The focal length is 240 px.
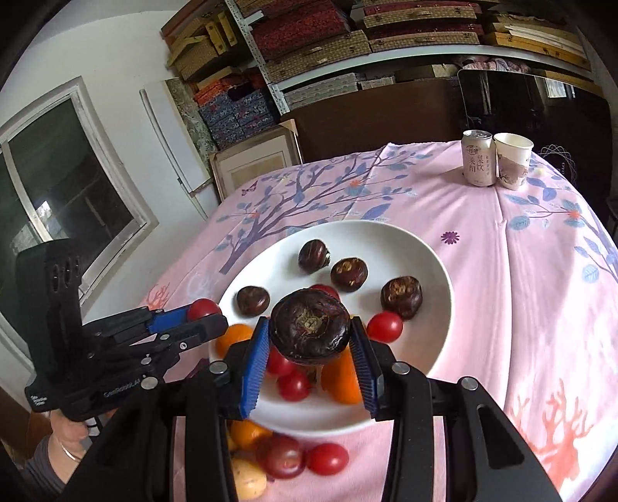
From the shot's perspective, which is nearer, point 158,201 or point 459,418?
point 459,418

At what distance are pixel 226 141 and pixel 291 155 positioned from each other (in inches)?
23.34

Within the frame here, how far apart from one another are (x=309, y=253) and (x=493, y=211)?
0.911ft

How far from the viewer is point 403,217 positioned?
0.33 meters

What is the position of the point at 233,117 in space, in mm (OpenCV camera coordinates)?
(-501, -939, 1270)

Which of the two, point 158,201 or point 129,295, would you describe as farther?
point 158,201

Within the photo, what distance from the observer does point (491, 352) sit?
152 millimetres

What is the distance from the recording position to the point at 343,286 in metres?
0.25

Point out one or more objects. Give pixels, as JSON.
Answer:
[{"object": "dark brown water chestnut", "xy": [309, 334]}]

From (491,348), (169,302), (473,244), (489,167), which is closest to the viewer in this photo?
(491,348)

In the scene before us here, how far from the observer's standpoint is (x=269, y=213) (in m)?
0.50

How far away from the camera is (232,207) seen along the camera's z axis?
2.013ft

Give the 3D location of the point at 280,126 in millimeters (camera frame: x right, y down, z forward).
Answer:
(-160, -735, 1120)

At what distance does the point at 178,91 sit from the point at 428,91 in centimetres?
150.1

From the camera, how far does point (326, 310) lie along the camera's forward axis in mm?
116

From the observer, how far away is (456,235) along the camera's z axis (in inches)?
10.50

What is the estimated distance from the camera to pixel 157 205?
1.17m

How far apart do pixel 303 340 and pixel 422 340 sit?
4.83 inches
